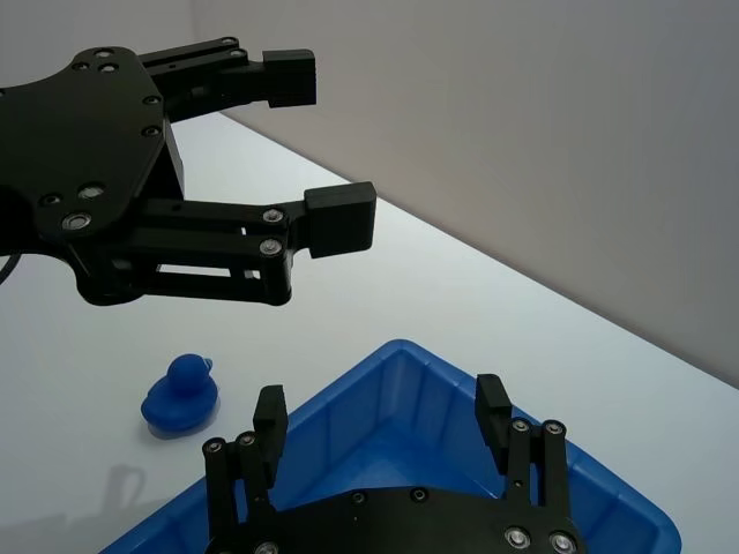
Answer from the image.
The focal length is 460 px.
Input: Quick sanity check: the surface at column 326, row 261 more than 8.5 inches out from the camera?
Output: Yep
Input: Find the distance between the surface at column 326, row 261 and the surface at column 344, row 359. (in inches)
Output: 5.6 inches
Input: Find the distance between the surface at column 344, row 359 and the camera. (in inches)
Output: 15.1 inches
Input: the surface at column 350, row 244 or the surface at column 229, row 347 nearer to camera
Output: The surface at column 350, row 244
